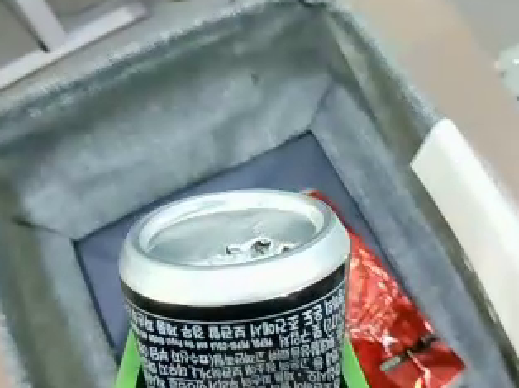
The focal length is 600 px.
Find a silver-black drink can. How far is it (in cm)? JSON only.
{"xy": [235, 274], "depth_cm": 11.0}
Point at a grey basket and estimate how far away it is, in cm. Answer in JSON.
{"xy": [194, 106], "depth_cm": 34.5}
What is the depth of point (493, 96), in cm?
35.7
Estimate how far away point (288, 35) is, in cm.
32.7
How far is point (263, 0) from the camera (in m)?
0.30
